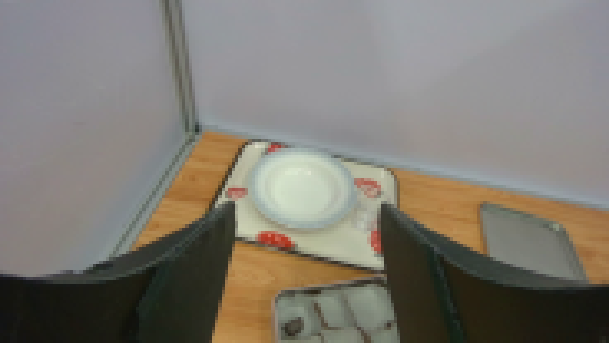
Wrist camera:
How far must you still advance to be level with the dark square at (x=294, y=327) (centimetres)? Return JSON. {"value_cm": 3.0}
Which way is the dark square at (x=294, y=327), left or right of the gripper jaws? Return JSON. {"value": "left"}
